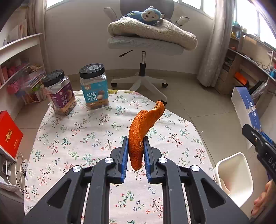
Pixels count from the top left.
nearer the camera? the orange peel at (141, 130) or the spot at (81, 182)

Between the spot at (81, 182) and the orange peel at (141, 130), the nearer to the camera turns out to be the spot at (81, 182).

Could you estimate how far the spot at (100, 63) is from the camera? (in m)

Relative to the camera, the spot at (100, 63) sits at a depth of 1.09 meters.

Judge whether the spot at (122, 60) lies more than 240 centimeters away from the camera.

no

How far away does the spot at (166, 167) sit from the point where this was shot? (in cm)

Looking through the camera, the spot at (166, 167) is about 7 centimeters away.

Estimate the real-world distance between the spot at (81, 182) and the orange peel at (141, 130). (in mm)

A string stretched from the spot at (81, 182) to the orange peel at (141, 130) would measure 75 millimeters.

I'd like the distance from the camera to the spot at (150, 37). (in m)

The distance between the lens and the spot at (150, 37) is 0.48 meters.

